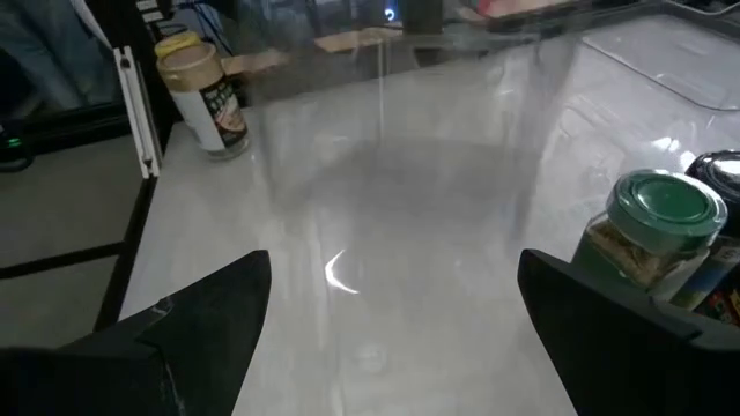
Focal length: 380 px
Question: Camera directions only: what left/right, up/down and forward/back move takes the green lid at [666, 209] to the green-lidded jar at [645, 240]? Answer in centimeters.
Answer: 0.7 left; 1.5 down; 0.4 forward

Question: Answer right or left: which side of the tan-lidded jar at [191, 71] is the gripper on in the image?
Answer: right

Question: The tan-lidded jar at [191, 71] is staying where it is; to get the green-lidded jar at [645, 240] there, must it go farther from the camera or closer to it?
Answer: farther

